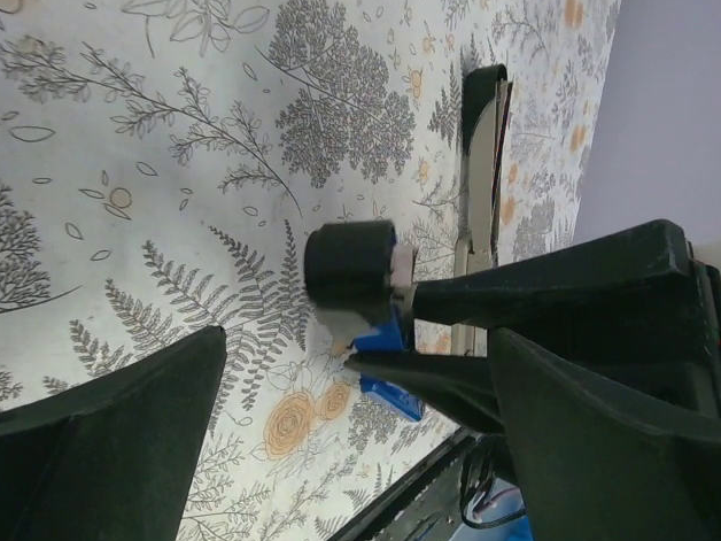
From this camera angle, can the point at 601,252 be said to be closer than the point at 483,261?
Yes

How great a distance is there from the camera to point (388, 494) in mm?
396

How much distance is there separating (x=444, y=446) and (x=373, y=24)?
0.412 meters

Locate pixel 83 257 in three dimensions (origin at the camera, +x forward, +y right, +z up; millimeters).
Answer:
(154, -96, 4)

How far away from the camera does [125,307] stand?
0.554 ft

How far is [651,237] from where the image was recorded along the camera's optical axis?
0.150 meters

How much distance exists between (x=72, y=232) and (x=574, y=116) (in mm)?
622

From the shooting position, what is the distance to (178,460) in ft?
0.362

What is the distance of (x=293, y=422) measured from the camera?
262 mm

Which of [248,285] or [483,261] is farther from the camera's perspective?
[483,261]

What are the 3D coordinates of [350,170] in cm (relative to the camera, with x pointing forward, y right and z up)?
(25.6, -0.6, 5.7)

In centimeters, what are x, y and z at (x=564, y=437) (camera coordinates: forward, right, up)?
(9.1, 4.2, -3.5)

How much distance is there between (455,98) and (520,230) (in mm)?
232

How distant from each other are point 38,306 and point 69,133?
0.186 ft

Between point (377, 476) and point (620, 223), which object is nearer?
point (377, 476)

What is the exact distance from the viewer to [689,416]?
76 mm

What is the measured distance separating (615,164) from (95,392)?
83.7cm

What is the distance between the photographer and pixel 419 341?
1.222ft

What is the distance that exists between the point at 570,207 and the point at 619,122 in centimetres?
18.8

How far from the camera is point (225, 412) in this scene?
219mm

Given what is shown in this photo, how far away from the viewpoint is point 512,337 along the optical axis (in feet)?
0.424

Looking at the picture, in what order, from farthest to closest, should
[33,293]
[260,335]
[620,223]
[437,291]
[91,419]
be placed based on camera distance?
[620,223], [260,335], [437,291], [33,293], [91,419]

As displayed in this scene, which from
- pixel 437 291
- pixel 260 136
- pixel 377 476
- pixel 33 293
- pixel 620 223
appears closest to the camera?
pixel 33 293
